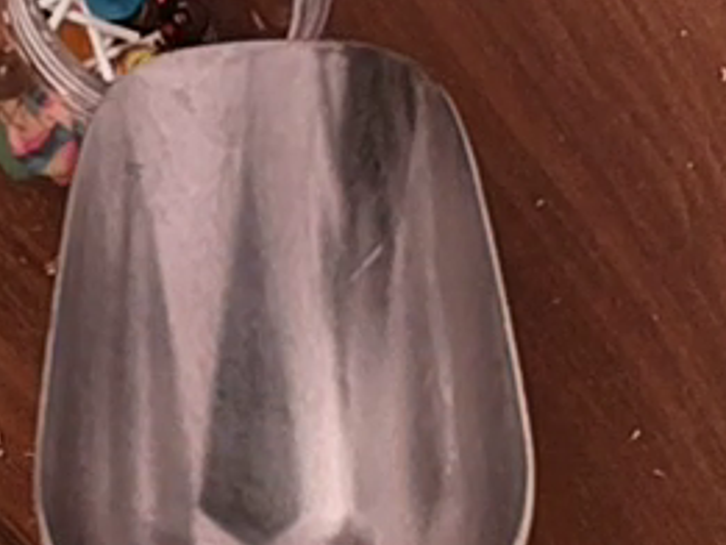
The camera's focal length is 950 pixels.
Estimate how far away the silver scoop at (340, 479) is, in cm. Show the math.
True size ≈ 5.5 cm
Edge pixels: (37, 479), (532, 479)
Size in pixels = 532 - 37 = 495 px
Depth = focal length * true size / size in pixels = 950 * 5.5 / 495 = 10.6 cm
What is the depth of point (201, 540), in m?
0.102
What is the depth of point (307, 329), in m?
0.115
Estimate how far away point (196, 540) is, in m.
0.102
